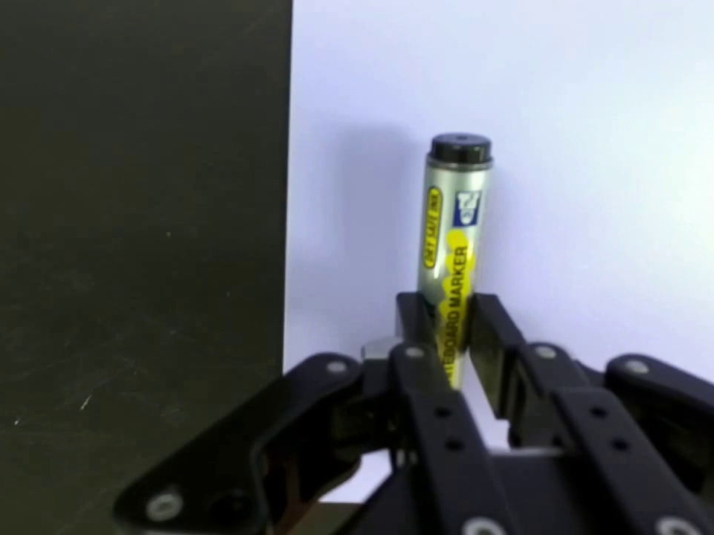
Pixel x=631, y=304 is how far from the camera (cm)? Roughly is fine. 20 centimetres
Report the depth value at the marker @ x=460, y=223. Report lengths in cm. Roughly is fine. 16 centimetres
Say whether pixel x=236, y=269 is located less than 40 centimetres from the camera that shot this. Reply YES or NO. YES
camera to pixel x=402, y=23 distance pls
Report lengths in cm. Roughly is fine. 16 centimetres
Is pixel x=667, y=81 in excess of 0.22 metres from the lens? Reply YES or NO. NO
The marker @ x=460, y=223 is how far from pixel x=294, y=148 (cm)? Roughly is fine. 6 centimetres
